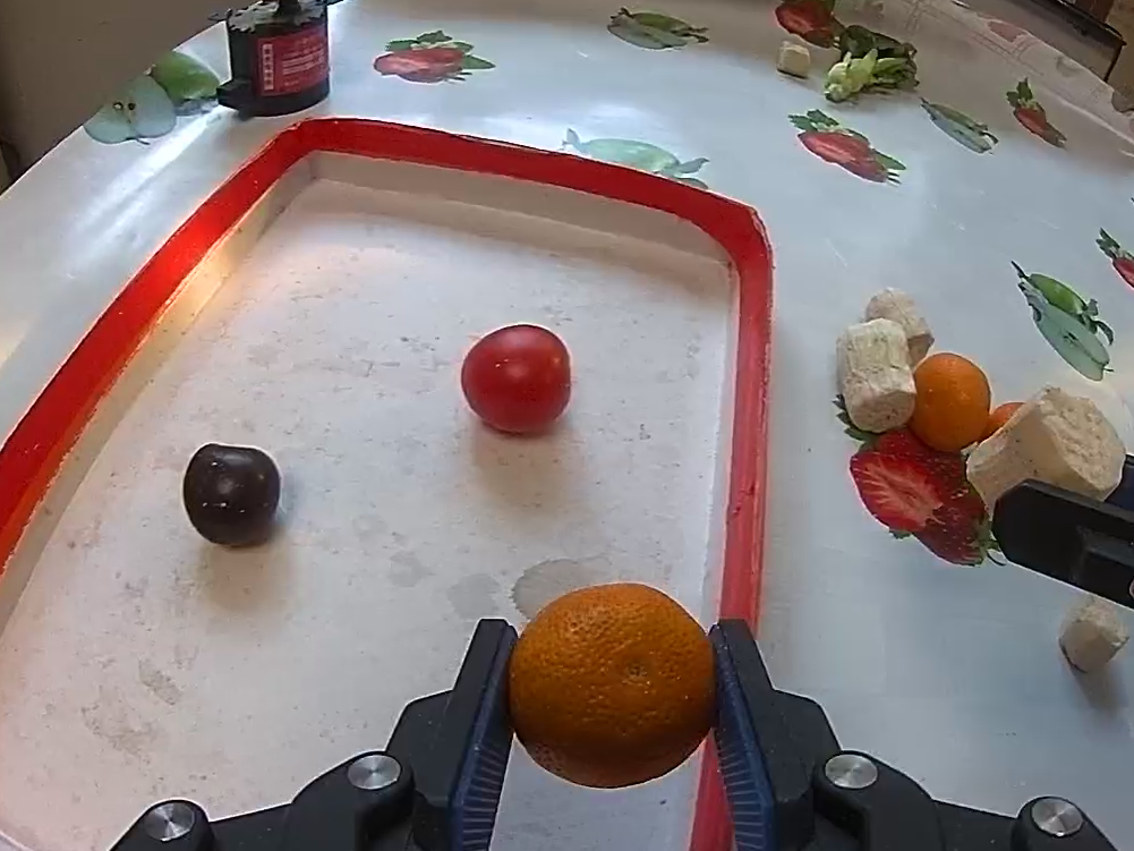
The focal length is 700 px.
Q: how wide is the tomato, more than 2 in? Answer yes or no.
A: no
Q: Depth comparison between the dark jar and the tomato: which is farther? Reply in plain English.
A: The dark jar, it's more distant.
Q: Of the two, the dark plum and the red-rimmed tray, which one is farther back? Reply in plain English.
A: The red-rimmed tray is deeper.
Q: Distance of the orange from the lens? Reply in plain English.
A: That's 4.0 in.
